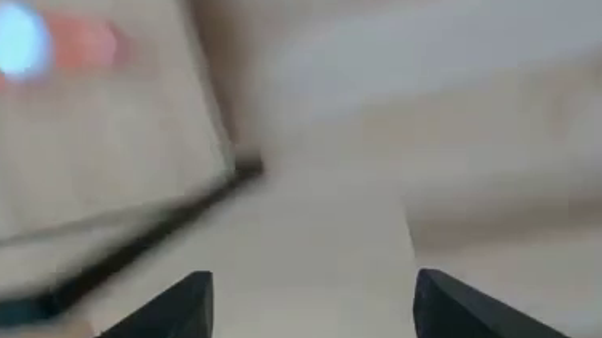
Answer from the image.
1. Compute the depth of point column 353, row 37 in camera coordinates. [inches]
Somewhere near 10.7in.
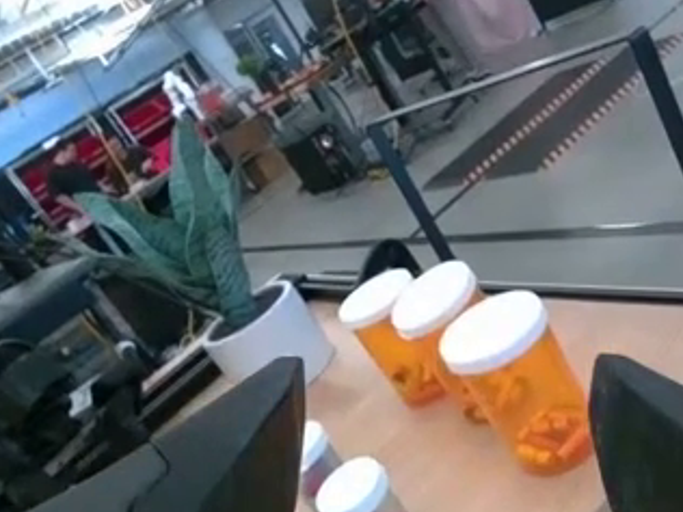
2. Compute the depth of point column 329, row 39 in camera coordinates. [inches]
Somewhere near 159.5in.
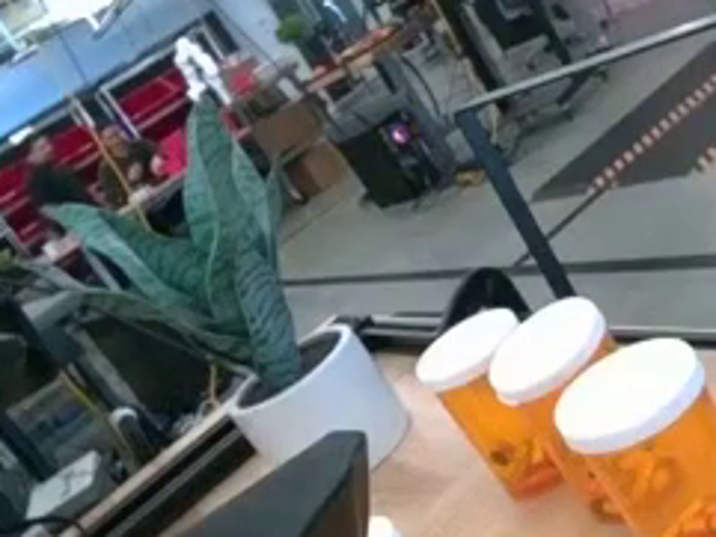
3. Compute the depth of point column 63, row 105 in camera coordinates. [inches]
Somewhere near 173.8in.
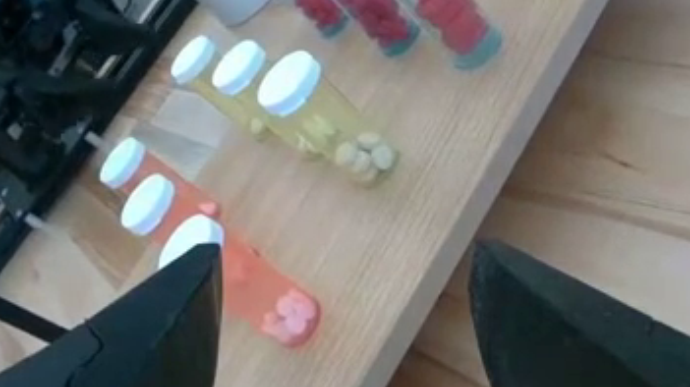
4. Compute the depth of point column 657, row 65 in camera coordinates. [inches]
Somewhere near 11.0in.
